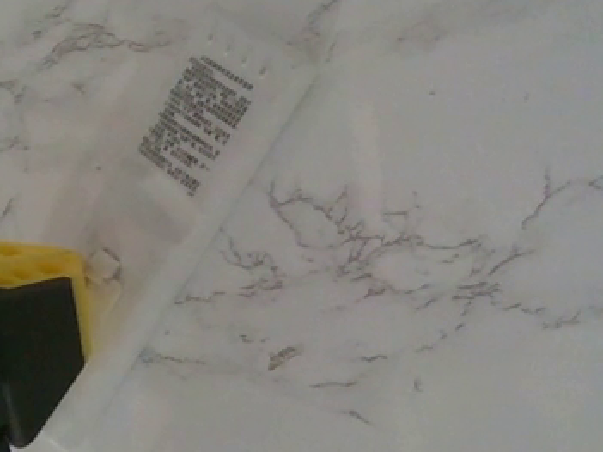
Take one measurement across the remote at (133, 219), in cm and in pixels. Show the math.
True span: about 4.8 cm
Endpoints: (95, 195), (197, 259)
Apparent span = sqrt((197 - 95)^2 + (259 - 195)^2) = 120 px
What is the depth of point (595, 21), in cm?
20.5
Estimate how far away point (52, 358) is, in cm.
21.9
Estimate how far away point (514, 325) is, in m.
0.215
